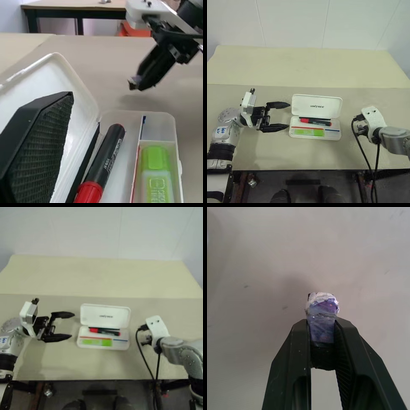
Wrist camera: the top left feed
[request] The spot at (151,177) from the spot at (197,48), distance, in mm? Answer in JSON.
[reply] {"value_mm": 182}
[request] Which is closer: the spot at (151,177), the spot at (61,131)? Answer in JSON.
[reply] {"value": "spot at (61,131)"}
[request] Please report the distance between the lens and the spot at (10,172). Give it in mm. Answer in JSON.
[reply] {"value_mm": 62}
[request] From where the camera is, is the spot at (197,48) the more distant one compared to the spot at (87,148)? Answer in JSON.
[reply] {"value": true}
